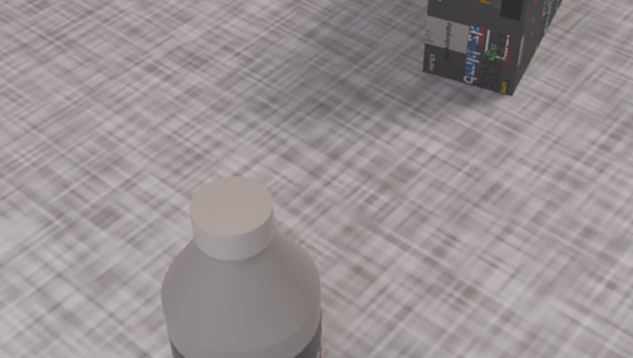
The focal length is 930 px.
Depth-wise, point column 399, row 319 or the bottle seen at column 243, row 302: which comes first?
the bottle seen at column 243, row 302
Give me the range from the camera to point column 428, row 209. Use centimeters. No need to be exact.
approx. 54 centimeters
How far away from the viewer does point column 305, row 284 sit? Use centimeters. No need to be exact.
approx. 35 centimeters
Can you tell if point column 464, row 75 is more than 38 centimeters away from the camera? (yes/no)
yes
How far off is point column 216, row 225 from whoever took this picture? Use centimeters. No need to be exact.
approx. 33 centimeters
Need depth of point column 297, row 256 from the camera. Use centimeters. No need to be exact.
approx. 36 centimeters
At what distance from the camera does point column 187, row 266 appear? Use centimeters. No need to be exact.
approx. 35 centimeters
